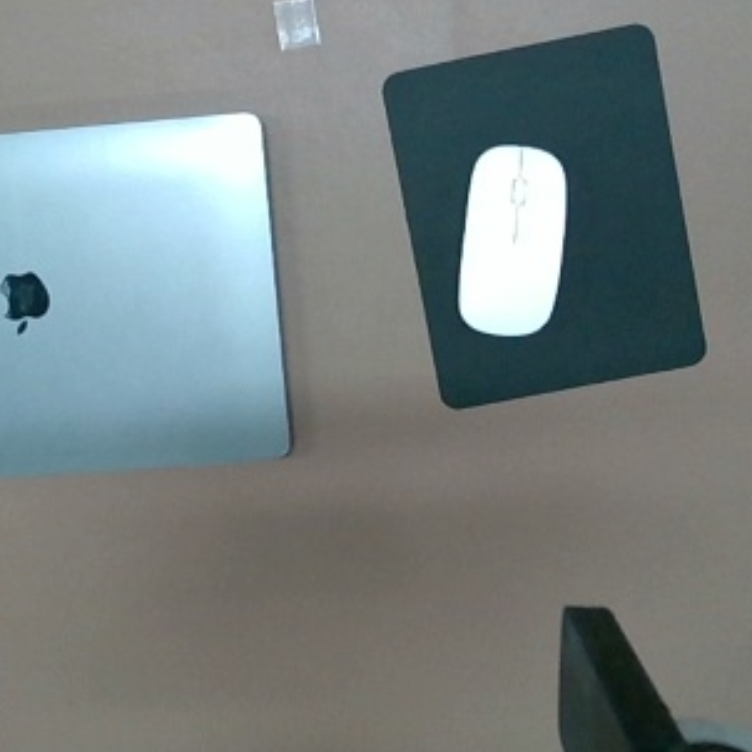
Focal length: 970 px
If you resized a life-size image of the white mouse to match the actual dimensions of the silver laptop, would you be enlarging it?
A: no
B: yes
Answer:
B
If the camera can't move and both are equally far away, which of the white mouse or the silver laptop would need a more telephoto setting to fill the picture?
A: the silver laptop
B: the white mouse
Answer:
B
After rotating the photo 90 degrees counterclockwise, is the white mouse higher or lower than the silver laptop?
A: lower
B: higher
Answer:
B
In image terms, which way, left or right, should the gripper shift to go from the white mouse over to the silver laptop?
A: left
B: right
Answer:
A
